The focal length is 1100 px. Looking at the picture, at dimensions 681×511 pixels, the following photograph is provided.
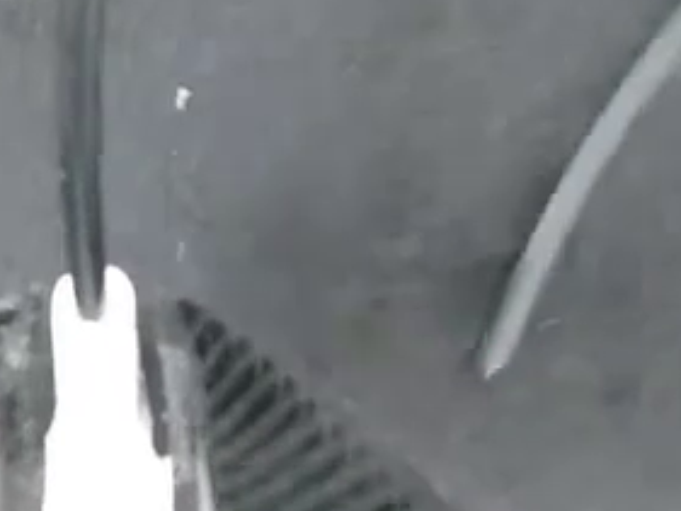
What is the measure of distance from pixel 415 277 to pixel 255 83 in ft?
0.121

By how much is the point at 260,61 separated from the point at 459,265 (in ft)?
0.136

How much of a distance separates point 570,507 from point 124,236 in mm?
81

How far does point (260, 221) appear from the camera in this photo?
0.156m

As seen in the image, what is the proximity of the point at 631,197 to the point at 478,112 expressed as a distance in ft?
0.083

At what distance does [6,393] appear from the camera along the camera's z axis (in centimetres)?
10.7

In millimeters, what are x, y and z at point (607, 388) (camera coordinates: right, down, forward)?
(39, 19, 173)

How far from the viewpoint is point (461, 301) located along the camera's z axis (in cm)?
16.5

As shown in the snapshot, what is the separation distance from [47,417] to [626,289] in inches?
3.56

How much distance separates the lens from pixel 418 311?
16.4 centimetres

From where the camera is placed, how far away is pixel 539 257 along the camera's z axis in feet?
0.535

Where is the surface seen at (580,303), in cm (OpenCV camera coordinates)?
(3.4, 0.7, 16.8)

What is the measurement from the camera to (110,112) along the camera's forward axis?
147mm

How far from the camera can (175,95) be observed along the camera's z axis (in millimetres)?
147

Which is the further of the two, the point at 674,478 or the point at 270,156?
the point at 674,478

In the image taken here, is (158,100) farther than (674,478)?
No

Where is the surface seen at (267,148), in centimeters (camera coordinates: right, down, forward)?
(-1.0, -1.5, 15.2)

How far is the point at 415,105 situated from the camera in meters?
0.153

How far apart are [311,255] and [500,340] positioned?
0.031 metres

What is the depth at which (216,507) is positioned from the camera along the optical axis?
0.320 ft
